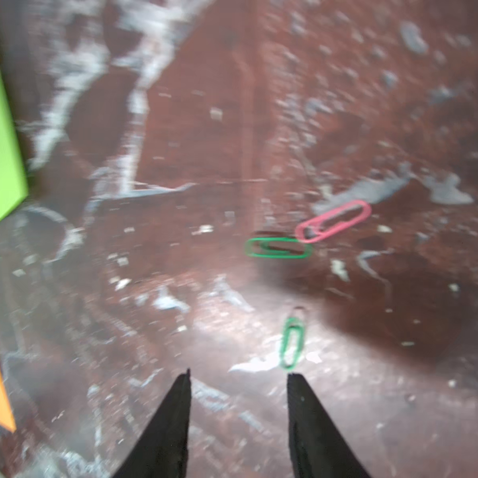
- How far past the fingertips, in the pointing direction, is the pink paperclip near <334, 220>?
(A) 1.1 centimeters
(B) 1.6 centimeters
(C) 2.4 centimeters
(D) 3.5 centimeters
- D
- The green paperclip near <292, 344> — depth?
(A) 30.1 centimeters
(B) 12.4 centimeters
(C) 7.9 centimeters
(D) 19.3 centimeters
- B
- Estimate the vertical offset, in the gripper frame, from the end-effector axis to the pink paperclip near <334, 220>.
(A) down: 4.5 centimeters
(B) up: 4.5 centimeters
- B
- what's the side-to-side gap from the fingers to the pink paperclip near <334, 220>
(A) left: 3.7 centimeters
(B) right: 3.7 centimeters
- B
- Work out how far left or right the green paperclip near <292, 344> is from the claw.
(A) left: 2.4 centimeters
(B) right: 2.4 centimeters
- B
